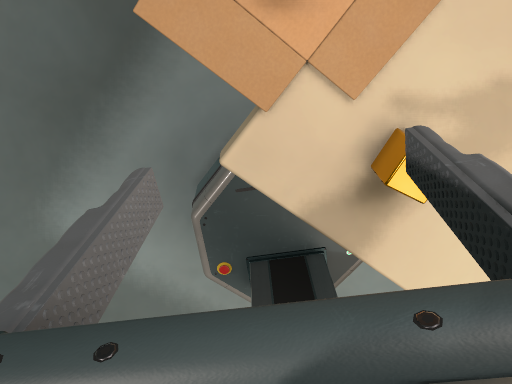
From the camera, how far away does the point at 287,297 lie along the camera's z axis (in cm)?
109.2

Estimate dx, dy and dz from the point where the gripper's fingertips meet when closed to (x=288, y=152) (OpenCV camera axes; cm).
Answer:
(3.9, -4.9, 40.5)

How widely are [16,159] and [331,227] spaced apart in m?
1.193

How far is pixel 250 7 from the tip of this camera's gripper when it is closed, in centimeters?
38.2

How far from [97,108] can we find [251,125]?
897 millimetres

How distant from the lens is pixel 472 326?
0.066 metres

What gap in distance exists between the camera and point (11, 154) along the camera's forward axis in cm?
136.6

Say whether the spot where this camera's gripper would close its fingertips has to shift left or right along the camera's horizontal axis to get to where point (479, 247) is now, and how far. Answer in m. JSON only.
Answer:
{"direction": "right", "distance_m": 0.061}

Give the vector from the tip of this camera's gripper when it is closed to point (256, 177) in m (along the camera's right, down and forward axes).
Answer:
(-0.010, -0.011, 0.421)

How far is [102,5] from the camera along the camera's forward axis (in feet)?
3.866

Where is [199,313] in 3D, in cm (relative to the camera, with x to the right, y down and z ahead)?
(-1.1, 2.4, 8.1)

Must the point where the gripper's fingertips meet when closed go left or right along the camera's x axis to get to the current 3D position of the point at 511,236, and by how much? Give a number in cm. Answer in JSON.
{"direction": "right", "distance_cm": 5.7}

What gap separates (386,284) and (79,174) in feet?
4.186

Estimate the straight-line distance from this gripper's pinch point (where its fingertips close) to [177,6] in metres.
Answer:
0.395

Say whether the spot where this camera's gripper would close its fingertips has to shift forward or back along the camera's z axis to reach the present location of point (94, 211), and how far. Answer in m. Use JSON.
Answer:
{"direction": "back", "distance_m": 0.041}

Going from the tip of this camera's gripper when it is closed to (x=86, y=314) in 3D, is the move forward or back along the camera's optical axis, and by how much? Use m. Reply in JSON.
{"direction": "back", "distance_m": 0.075}

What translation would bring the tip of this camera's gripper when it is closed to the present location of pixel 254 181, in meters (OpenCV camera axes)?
(-0.013, -0.005, 0.424)

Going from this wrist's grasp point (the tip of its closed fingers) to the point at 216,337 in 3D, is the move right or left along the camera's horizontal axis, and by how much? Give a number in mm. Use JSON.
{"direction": "left", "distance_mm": 18}

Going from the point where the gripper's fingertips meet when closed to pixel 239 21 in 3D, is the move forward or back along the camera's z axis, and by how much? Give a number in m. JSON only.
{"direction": "forward", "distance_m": 0.314}

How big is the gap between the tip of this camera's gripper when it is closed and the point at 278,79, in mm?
378
